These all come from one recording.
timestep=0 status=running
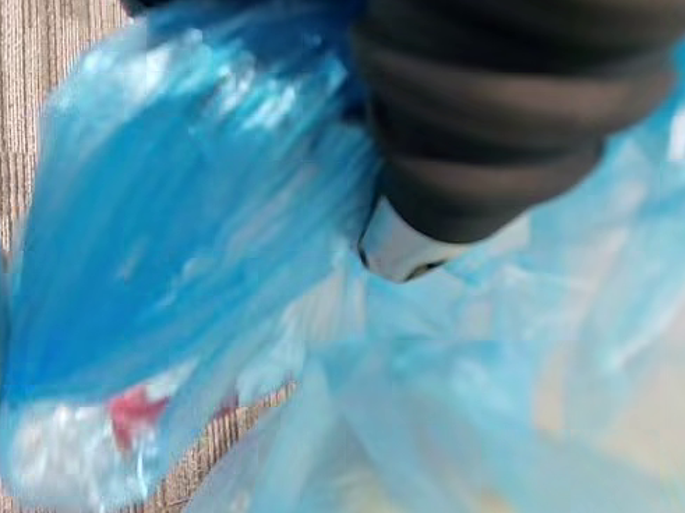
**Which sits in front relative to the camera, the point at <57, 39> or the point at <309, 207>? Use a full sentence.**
Of the point at <57, 39> and the point at <309, 207>, the shallower in depth is the point at <309, 207>.

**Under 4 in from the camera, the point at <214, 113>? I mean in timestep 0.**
yes

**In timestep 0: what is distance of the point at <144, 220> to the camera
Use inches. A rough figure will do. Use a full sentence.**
The picture puts the point at <144, 220> at a depth of 3 in.

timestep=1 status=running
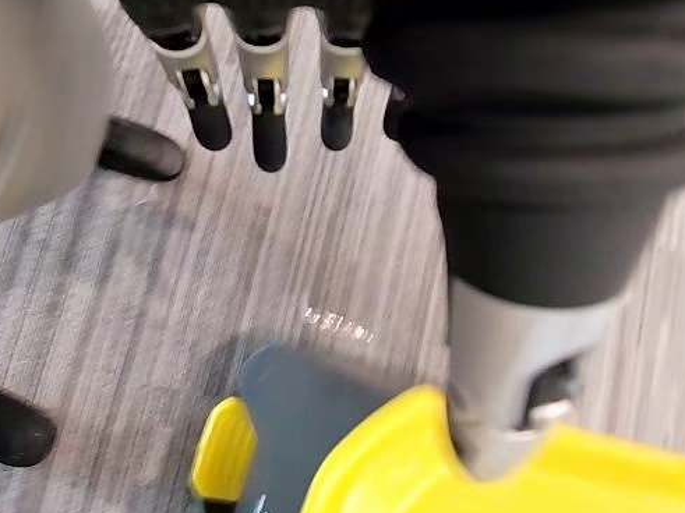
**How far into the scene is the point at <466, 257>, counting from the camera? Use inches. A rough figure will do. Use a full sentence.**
In camera coordinates, the point at <466, 257> has a depth of 3 in.

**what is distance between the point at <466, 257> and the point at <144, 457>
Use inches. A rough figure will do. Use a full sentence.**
Between the point at <466, 257> and the point at <144, 457>, the distance is 22 in.

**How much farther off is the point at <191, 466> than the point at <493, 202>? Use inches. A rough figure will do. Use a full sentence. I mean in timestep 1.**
The range offset of the point at <191, 466> beyond the point at <493, 202> is 18 in.

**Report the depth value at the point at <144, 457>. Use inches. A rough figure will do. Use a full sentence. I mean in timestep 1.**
From the lens, the point at <144, 457> is about 20 in away.

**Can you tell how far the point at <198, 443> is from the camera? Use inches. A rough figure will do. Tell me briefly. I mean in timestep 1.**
The point at <198, 443> sits 21 in from the camera.

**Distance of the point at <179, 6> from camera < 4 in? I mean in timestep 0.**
yes

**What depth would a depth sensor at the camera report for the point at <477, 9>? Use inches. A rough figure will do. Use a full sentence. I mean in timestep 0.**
The camera's distance to the point at <477, 9> comes out to 2 in.

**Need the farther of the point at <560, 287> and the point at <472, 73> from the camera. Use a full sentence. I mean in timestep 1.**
Of the point at <560, 287> and the point at <472, 73>, the camera is farther from the point at <560, 287>.

